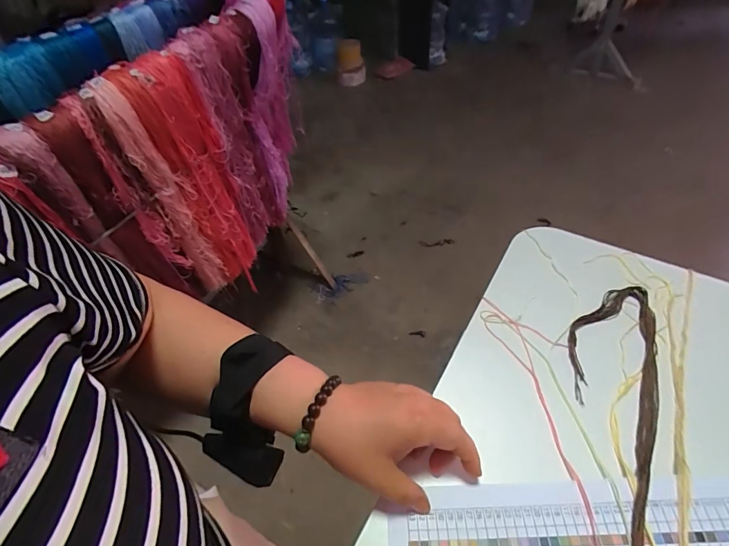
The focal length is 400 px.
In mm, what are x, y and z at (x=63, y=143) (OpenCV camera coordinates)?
(-547, -235, 720)

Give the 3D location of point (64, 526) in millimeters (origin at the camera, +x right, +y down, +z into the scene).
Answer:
(-114, 97, 151)

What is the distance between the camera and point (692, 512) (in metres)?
0.311

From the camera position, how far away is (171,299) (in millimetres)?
375

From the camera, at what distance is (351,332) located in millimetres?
1608

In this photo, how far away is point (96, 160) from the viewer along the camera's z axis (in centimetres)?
77.3

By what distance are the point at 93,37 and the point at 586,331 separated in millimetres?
1130

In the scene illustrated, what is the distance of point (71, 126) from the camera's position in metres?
0.731

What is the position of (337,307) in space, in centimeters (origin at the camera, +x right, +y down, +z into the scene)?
(-11.2, 14.5, 167.5)

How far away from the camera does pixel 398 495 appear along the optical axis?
0.309 m

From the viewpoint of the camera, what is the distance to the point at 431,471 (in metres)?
0.346

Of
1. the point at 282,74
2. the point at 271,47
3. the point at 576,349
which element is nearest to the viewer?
the point at 576,349

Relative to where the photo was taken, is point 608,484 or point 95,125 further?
point 95,125

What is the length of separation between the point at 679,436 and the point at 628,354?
83 millimetres

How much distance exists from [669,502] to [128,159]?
0.980 metres

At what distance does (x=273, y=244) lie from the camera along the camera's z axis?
5.765 ft

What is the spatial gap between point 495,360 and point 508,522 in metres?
0.144

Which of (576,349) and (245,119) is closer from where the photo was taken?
(576,349)

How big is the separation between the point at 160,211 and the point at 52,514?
0.883 m

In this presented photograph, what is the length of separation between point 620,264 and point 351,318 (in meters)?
1.230

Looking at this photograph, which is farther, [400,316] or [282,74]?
[400,316]

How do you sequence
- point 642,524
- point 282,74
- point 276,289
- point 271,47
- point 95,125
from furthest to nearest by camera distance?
point 276,289 → point 282,74 → point 271,47 → point 95,125 → point 642,524

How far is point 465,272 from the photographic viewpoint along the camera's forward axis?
1573 millimetres
